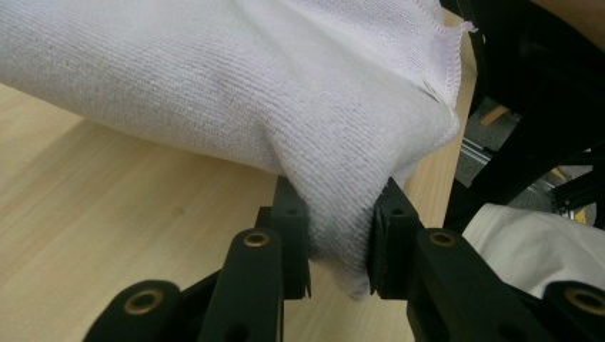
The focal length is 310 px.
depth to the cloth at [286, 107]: 8.7 cm
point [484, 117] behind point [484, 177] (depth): 102.3 cm
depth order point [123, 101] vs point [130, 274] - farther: point [130, 274]
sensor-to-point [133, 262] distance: 15.6 cm
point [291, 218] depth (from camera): 7.8 cm
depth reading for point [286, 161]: 8.9 cm
